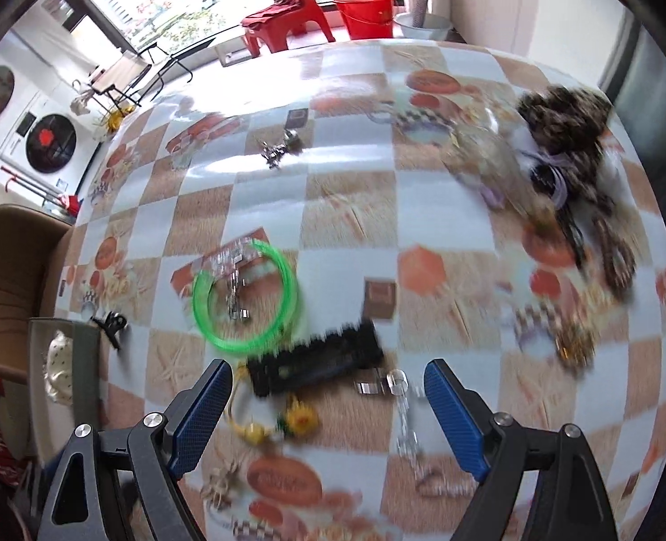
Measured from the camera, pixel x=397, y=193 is 184 millimeters away.
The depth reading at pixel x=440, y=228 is 170 millimeters.
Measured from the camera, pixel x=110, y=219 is 255 millimeters away.
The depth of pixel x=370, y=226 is 180 millimeters.
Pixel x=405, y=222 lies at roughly 176 millimeters from the camera.
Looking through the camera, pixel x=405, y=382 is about 146 millimeters away.
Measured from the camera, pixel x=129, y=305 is 208 millimeters away.
